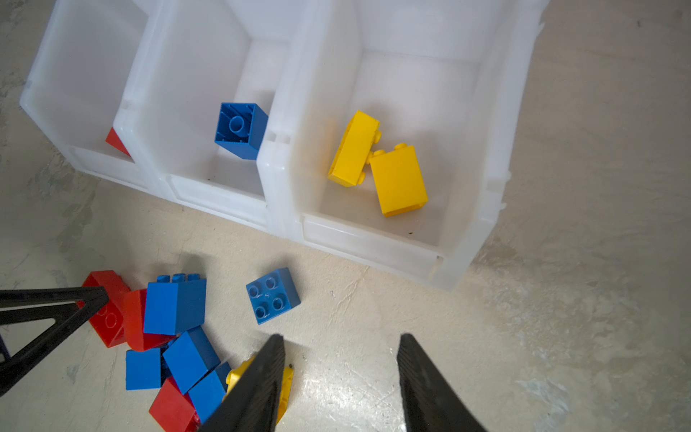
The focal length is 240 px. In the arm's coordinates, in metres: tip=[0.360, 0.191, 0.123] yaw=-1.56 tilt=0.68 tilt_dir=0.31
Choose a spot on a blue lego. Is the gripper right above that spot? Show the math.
Blue lego: pixel (239, 130)
Spot straight below the gripper: (370, 303)
Error right in the image ≈ -0.096 m
Error up in the image ≈ 0.128 m
Image right, in the arm's axes = (cos(yaw), sin(yaw)) = (cos(-1.56), sin(-1.56)) = (0.011, -1.000)
Image up, in the arm's axes = (-sin(yaw), cos(yaw)) = (1.000, 0.011)
Move = error right × image right + error up × image up = -0.096 × (0.011, -1.000) + 0.128 × (1.000, 0.011) = (0.127, 0.097) m
New position = tip + move = (0.360, 0.191) + (0.127, 0.097) = (0.487, 0.288) m
Distance to move = √(0.127² + 0.097²) = 0.160 m
Lined up (within 0.02 m)? 0.160 ≥ 0.02, so no
